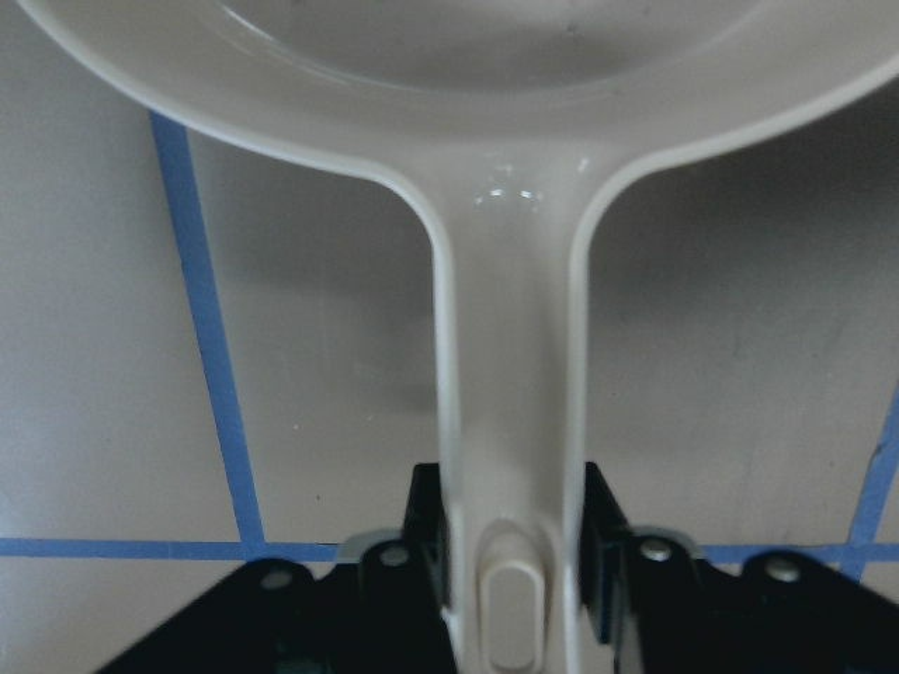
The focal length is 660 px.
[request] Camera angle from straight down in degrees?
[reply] 27°
